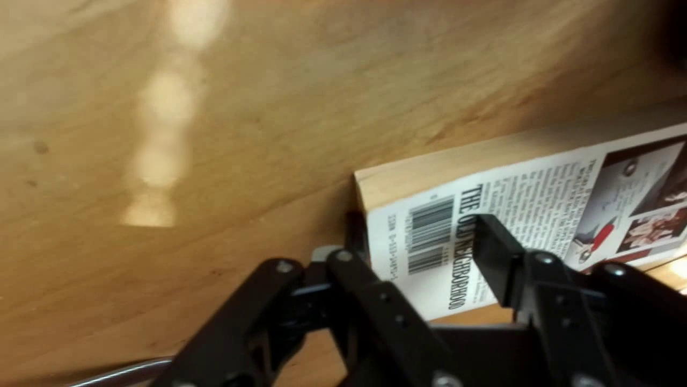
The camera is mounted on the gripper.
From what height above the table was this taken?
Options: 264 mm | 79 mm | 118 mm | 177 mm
118 mm
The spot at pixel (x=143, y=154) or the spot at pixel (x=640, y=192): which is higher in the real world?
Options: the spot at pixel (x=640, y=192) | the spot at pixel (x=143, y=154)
the spot at pixel (x=640, y=192)
